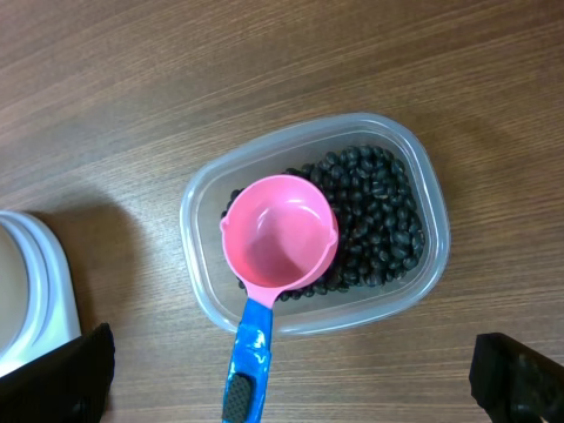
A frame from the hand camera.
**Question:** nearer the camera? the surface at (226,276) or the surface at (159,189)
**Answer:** surface at (226,276)

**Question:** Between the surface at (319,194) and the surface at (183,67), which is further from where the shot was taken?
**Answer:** surface at (183,67)

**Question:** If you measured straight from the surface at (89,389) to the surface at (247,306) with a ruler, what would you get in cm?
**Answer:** 14.8

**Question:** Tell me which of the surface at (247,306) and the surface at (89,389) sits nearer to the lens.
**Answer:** surface at (89,389)

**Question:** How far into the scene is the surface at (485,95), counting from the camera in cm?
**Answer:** 25.8

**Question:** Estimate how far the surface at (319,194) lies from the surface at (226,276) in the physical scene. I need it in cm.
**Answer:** 8.6

